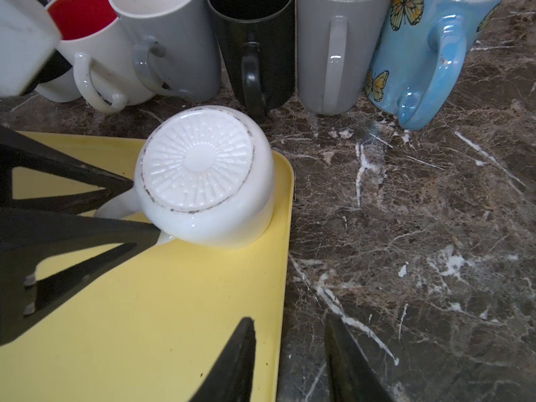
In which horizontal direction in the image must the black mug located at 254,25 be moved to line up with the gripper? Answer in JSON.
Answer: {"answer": "right"}
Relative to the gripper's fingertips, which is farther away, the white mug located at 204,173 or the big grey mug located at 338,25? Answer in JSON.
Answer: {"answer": "big grey mug"}
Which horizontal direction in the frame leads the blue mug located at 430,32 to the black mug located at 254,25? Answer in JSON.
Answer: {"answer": "left"}
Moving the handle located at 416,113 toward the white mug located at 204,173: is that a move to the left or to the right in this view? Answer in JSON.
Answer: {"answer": "left"}
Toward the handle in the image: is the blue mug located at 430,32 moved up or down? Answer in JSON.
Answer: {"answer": "down"}
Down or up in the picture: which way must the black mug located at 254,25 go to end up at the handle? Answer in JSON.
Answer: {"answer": "down"}
